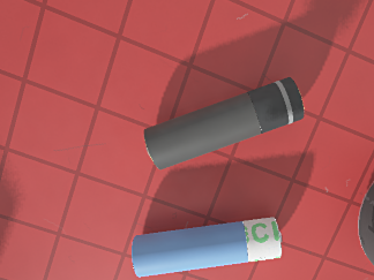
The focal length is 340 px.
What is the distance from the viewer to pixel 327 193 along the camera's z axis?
11.8 cm

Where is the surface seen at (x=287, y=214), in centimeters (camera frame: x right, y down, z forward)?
(3.8, 2.8, 12.0)

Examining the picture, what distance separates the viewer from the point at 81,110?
120 millimetres

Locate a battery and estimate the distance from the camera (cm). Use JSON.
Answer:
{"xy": [205, 247], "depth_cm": 10.9}

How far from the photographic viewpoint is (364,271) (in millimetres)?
120

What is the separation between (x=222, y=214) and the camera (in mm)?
121

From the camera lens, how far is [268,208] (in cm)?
12.0

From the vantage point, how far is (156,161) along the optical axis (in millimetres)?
107

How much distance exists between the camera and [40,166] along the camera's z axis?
12.3cm

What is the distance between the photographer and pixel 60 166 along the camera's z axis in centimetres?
12.3
